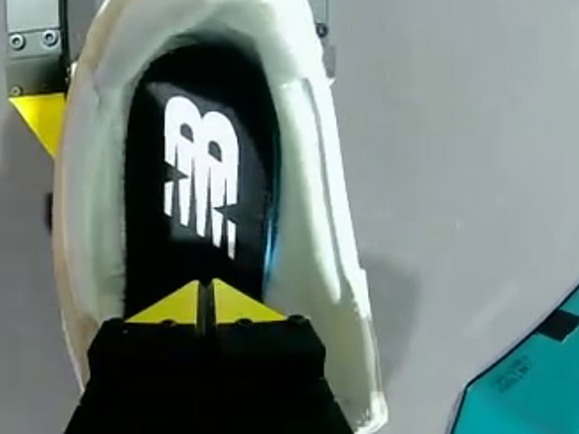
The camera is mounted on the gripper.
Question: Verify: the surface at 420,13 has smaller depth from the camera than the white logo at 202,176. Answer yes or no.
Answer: No.

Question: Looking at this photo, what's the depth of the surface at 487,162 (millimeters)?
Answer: Approx. 260 millimeters.

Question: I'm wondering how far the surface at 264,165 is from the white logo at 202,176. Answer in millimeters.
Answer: Approx. 23 millimeters.

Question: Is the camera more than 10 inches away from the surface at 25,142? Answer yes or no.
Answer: No.

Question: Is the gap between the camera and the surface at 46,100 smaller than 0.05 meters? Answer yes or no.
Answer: No.

